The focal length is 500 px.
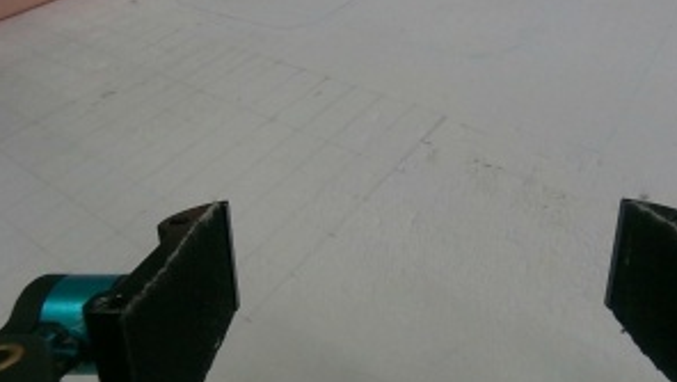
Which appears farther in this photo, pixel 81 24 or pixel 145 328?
pixel 81 24

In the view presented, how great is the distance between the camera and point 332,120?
262 mm

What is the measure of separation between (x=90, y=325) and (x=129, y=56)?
312mm

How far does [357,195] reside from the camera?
21.8 centimetres

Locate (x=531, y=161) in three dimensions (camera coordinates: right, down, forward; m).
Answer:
(0.088, -0.013, 0.222)

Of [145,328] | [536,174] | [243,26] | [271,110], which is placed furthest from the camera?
[243,26]

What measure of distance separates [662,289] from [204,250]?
0.08 meters

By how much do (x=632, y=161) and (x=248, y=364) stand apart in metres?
0.18

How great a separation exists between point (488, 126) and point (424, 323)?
117 mm

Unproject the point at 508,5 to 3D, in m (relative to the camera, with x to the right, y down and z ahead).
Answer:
(0.118, -0.128, 0.340)

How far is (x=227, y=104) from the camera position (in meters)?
0.28

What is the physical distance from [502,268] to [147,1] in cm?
35.8

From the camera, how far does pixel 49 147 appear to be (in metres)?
0.27

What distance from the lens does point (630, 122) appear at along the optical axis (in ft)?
0.77

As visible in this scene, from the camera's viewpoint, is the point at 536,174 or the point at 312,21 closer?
the point at 536,174

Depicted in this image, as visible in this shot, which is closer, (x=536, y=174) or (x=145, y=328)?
(x=145, y=328)

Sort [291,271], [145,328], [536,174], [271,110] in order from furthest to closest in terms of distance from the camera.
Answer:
[271,110] → [536,174] → [291,271] → [145,328]

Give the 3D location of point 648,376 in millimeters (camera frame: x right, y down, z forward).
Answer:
(96, 57, 145)

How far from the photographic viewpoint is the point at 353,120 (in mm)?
260

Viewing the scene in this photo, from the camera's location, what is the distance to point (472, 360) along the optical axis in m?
0.16

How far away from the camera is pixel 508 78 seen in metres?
0.27

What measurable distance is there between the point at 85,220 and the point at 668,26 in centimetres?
34.6

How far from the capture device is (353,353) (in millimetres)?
163
